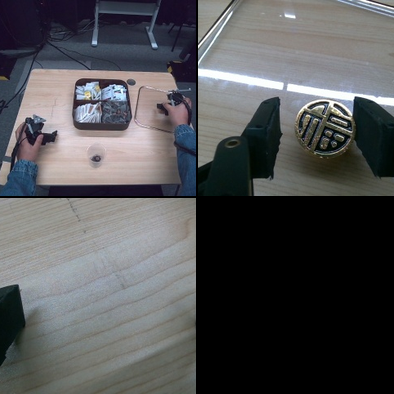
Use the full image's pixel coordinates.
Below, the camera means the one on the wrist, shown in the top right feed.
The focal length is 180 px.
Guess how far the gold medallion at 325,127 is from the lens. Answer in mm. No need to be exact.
It's about 97 mm away.

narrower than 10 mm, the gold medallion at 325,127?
no

